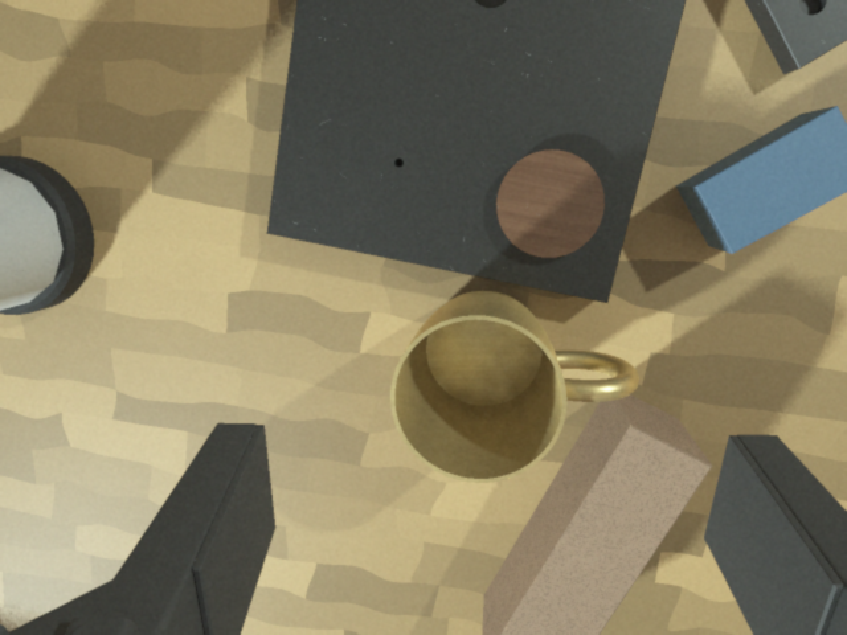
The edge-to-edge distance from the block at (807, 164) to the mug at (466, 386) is 2.7 inches.
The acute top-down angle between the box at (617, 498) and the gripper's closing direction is 65°.
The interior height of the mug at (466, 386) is 3.3 inches.
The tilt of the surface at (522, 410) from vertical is 4°.
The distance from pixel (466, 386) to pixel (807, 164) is 7.8 inches.
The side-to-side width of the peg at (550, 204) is 2.0 inches.
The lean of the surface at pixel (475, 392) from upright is 90°.
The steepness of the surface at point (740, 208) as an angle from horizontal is 0°.
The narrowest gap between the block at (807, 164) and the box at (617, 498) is 3.5 inches.
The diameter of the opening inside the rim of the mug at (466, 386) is 2.8 inches.
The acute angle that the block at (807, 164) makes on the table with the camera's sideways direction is 31°.
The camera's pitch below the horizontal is 76°.
